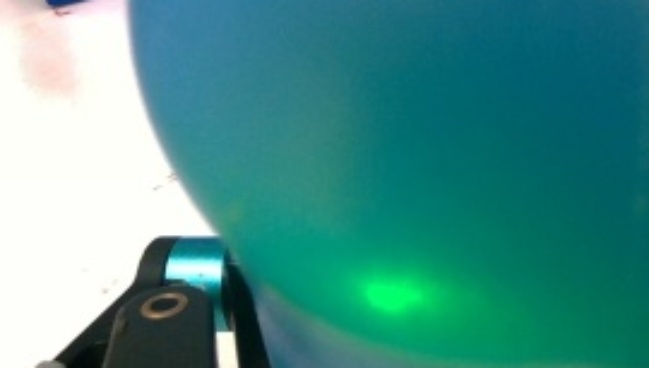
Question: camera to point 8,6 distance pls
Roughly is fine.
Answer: 14 inches

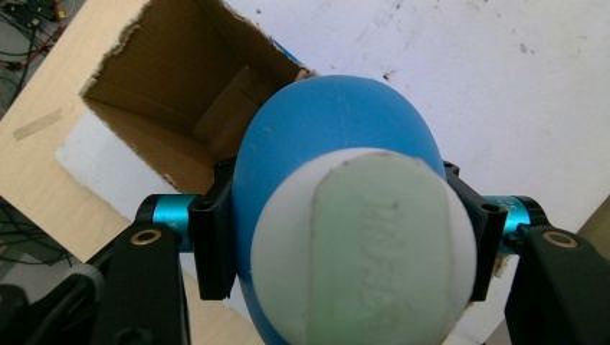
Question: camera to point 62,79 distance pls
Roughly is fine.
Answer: 14 inches

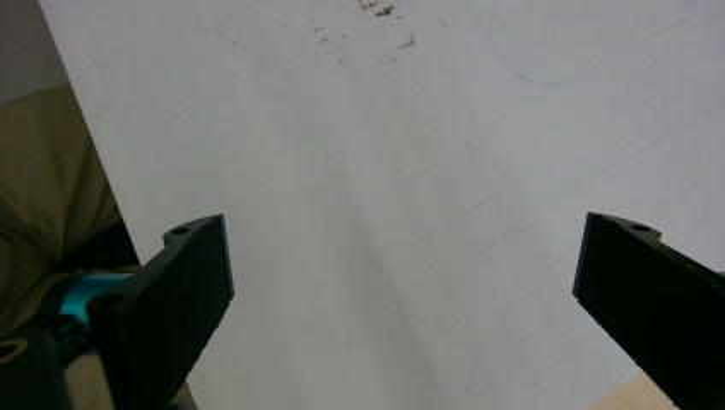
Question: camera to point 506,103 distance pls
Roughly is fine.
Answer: 11 inches

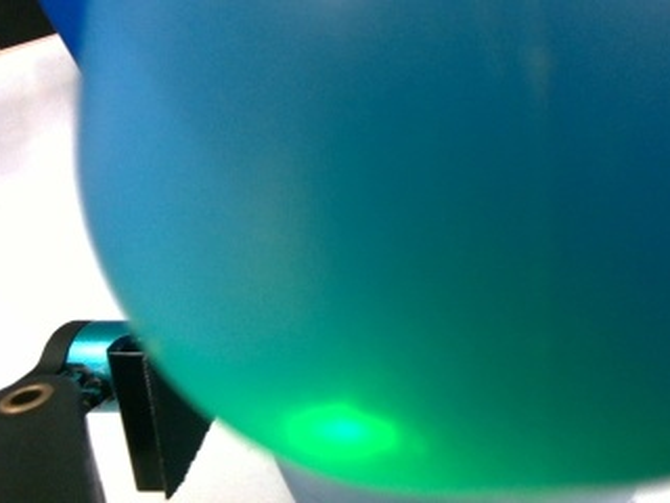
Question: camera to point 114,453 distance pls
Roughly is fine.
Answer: 7 inches

